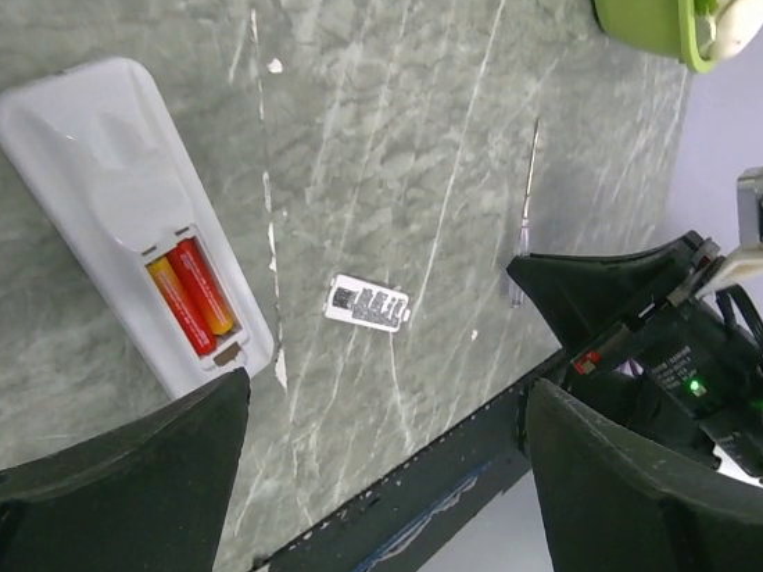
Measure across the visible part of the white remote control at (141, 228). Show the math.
Physical size ≈ 4.8 cm
Edges: (76, 259), (207, 198)
Size in the image = sqrt((207 - 76)^2 + (259 - 198)^2) = 145 px
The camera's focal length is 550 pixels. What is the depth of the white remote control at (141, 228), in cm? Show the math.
Depth = focal length * physical size / size in the image = 550 * 4.8 / 145 = 18.2 cm
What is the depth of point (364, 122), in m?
0.27
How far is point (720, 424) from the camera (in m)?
0.32
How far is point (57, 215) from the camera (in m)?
0.17
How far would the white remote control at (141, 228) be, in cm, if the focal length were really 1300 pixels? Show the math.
Depth = focal length * physical size / size in the image = 1300 * 4.8 / 145 = 43.0 cm
